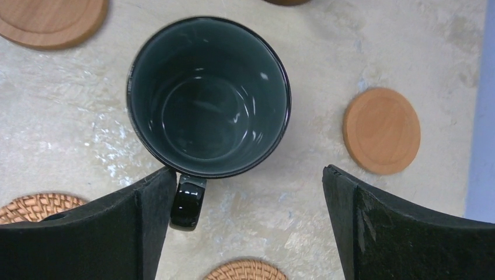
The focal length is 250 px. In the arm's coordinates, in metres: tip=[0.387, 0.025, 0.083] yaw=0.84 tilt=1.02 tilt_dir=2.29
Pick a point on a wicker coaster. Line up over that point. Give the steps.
Wicker coaster: at (243, 269)
Spot straight below the gripper: (249, 169)
Gap right in the picture: about 0.009 m, after correcting for the viewing angle (in raw pixels, the point is left of the landing spot)
Gap up in the picture: about -0.085 m
Picture right, in the arm's axes = (cos(yaw), sin(yaw)) = (cos(0.84), sin(0.84)) = (0.667, 0.745)
Picture up, in the arm's axes = (-sin(yaw), cos(yaw)) = (-0.745, 0.667)
Move = gap right * picture right + gap up * picture up = 0.009 * (0.667, 0.745) + (-0.085) * (-0.745, 0.667) = (0.069, -0.050) m
Goal = tip + move = (0.387, 0.025) + (0.069, -0.050) = (0.456, -0.025) m
Distance to move = sqrt(0.069^2 + (-0.050)^2) = 0.085 m
Lined up before the move (within 0.02 m)? 0.085 >= 0.02, so no
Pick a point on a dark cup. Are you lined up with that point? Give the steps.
Dark cup: at (208, 88)
Spot straight below the gripper: (249, 169)
Gap right in the picture: about -0.023 m
Gap up in the picture: about 0.064 m
Picture right, in the arm's axes = (cos(yaw), sin(yaw)) = (cos(0.84), sin(0.84)) = (0.667, 0.745)
Picture up, in the arm's axes = (-sin(yaw), cos(yaw)) = (-0.745, 0.667)
Move = gap right * picture right + gap up * picture up = -0.023 * (0.667, 0.745) + 0.064 * (-0.745, 0.667) = (-0.063, 0.026) m
Goal = tip + move = (0.387, 0.025) + (-0.063, 0.026) = (0.324, 0.051) m
Distance to move = sqrt((-0.063)^2 + 0.026^2) = 0.068 m
Lined up (within 0.02 m)? 0.068 >= 0.02, so no
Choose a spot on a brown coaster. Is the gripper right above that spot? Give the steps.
Brown coaster: at (382, 131)
Spot straight below the gripper: (249, 169)
Gap right in the picture: about 0.152 m
Gap up in the picture: about 0.040 m
Picture right, in the arm's axes = (cos(yaw), sin(yaw)) = (cos(0.84), sin(0.84)) = (0.667, 0.745)
Picture up, in the arm's axes = (-sin(yaw), cos(yaw)) = (-0.745, 0.667)
Move = gap right * picture right + gap up * picture up = 0.152 * (0.667, 0.745) + 0.040 * (-0.745, 0.667) = (0.072, 0.140) m
Goal = tip + move = (0.387, 0.025) + (0.072, 0.140) = (0.459, 0.165) m
Distance to move = sqrt(0.072^2 + 0.140^2) = 0.157 m
Lined up (within 0.02 m)? 0.157 >= 0.02, so no
